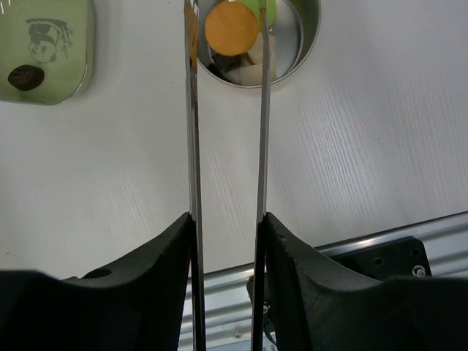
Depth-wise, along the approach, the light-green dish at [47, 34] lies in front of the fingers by 256 mm.
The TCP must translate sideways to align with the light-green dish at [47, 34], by 209 mm left.
